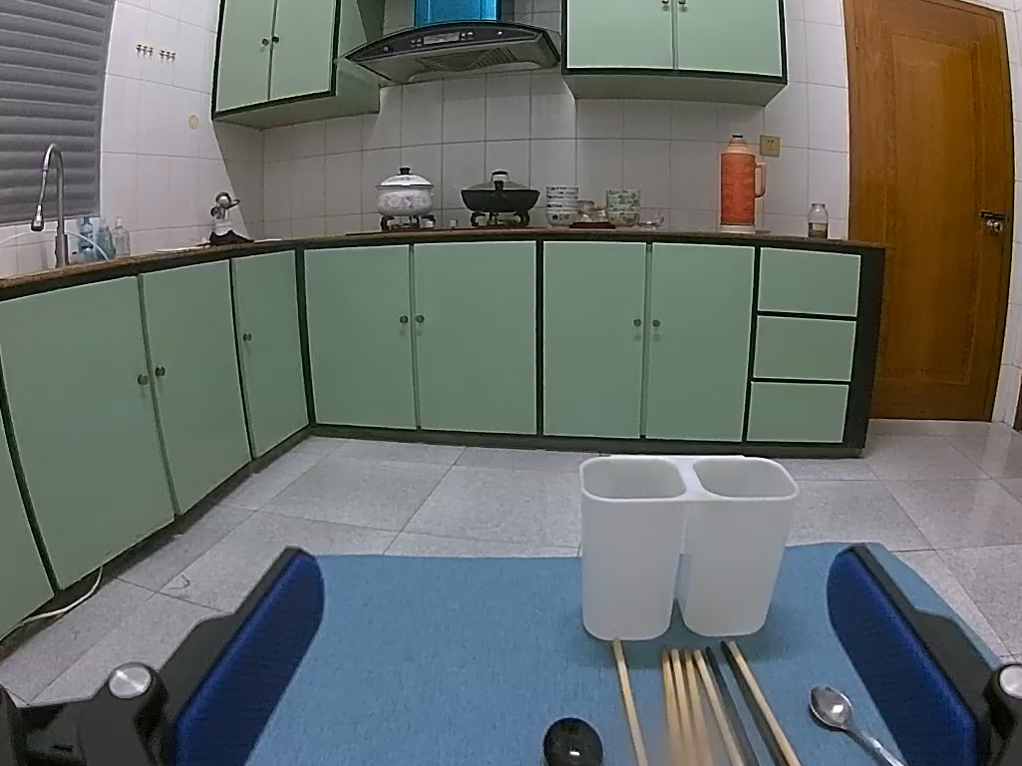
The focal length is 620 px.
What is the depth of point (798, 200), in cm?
243.1
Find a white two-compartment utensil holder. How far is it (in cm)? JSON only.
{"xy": [692, 529], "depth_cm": 40.1}
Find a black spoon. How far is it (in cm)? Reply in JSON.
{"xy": [570, 744], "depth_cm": 31.1}
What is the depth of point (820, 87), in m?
2.290
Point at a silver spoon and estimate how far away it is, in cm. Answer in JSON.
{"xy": [831, 708], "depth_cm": 33.4}
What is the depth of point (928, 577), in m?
1.328
